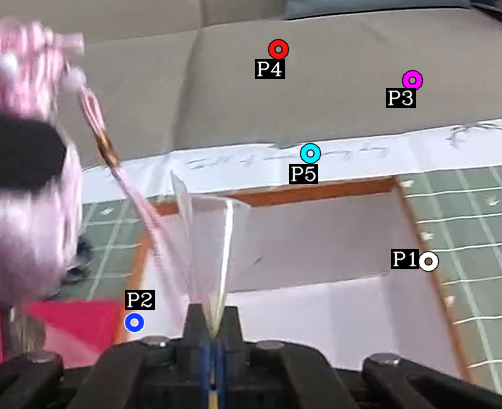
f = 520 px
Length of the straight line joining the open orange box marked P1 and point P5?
about 37 centimetres
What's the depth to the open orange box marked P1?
about 34 centimetres
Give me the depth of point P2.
about 35 centimetres
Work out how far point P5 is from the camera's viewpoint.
about 69 centimetres
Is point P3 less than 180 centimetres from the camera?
yes
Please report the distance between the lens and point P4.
about 97 centimetres
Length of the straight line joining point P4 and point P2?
about 73 centimetres
